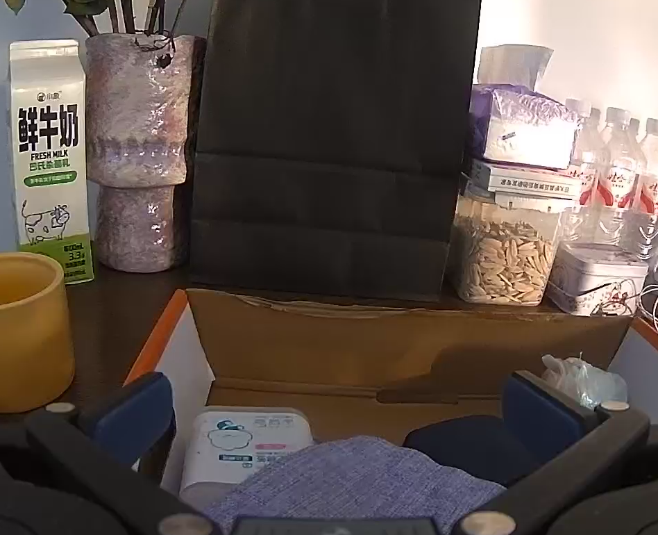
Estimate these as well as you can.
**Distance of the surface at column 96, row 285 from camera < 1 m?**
Yes.

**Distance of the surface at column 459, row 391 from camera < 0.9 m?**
Yes.

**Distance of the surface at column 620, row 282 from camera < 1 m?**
Yes.

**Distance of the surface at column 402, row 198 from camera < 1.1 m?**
Yes.

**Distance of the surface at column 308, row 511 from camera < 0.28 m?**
Yes.

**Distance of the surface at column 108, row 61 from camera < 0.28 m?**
No.

